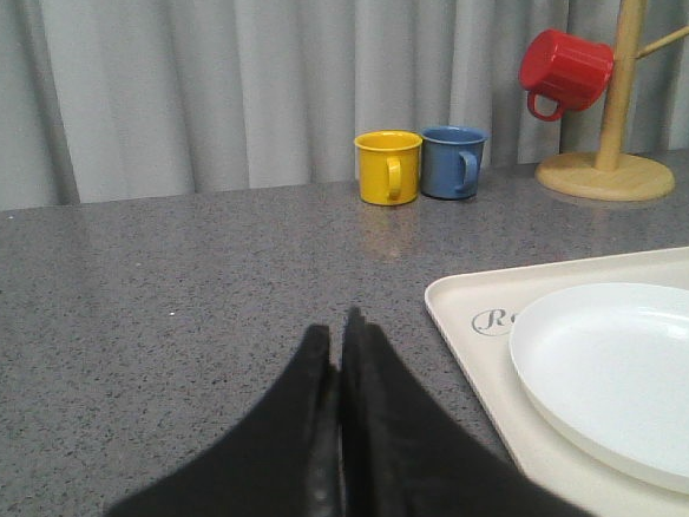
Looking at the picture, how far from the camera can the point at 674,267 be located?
492 mm

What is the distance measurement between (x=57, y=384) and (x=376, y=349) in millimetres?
346

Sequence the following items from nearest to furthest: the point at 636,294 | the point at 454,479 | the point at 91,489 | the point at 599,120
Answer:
1. the point at 454,479
2. the point at 91,489
3. the point at 636,294
4. the point at 599,120

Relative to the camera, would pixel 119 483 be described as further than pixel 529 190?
No

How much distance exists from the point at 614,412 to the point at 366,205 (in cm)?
37.4

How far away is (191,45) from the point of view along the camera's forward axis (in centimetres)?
65.0

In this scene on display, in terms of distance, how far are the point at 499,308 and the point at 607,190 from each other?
0.283 metres

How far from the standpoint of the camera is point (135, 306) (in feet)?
1.544

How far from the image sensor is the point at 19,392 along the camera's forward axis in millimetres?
380

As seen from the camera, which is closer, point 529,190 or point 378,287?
point 378,287

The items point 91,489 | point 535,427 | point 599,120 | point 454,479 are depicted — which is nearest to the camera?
point 454,479

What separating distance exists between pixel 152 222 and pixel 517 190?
418 mm

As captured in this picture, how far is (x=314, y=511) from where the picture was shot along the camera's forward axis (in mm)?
63

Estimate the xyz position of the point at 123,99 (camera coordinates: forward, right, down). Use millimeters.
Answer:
(645, -247, -178)

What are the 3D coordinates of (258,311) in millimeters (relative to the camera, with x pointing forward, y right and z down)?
(458, -67, 41)

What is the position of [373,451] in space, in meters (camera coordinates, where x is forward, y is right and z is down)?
(0.078, 0.004, 0.026)

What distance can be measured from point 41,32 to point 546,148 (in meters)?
0.622

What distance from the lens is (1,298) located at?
0.493 metres

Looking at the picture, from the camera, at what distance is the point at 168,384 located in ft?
1.246

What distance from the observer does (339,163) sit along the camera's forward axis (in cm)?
73.5

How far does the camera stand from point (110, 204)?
687mm

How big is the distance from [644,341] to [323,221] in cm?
33.2

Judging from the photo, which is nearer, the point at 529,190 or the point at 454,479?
the point at 454,479
